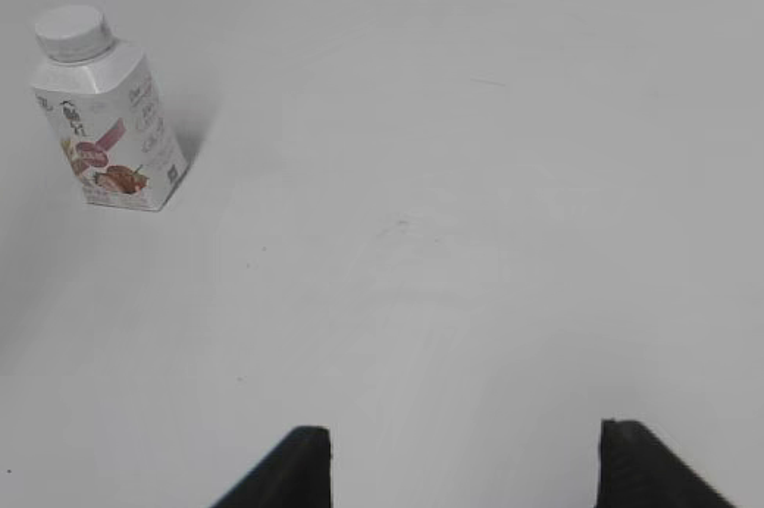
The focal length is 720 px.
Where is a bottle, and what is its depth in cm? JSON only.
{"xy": [93, 84], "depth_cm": 38.9}
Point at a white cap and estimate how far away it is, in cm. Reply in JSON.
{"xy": [74, 33], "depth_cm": 37.9}
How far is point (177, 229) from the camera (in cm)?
45.4
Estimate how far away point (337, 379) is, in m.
0.39
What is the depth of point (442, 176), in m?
0.49
